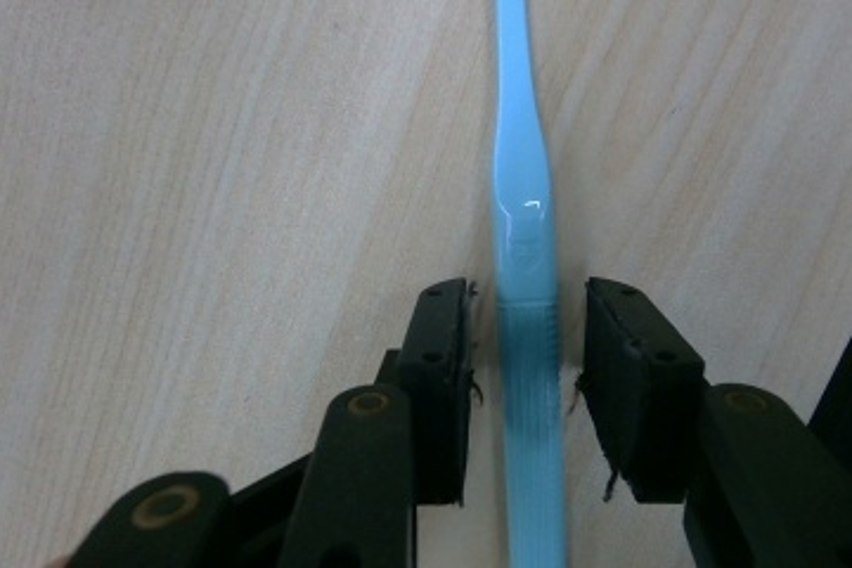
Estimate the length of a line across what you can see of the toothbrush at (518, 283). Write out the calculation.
Physical size ≈ 1.2 cm
Endpoints: (498, 285), (555, 282)
Size in pixels = √((555 − 498)² + (285 − 282)²) = 57 px
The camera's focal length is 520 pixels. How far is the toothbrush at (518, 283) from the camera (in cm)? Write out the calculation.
Distance = focal length × physical size / size in pixels = 520 × 1.2 / 57 = 10.9 cm
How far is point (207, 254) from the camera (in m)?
0.109
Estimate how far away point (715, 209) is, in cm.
11.1
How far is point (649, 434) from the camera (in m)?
0.072
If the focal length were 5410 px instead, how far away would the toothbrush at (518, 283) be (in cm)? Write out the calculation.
Distance = focal length × physical size / size in pixels = 5410 × 1.2 / 57 = 113.9 cm
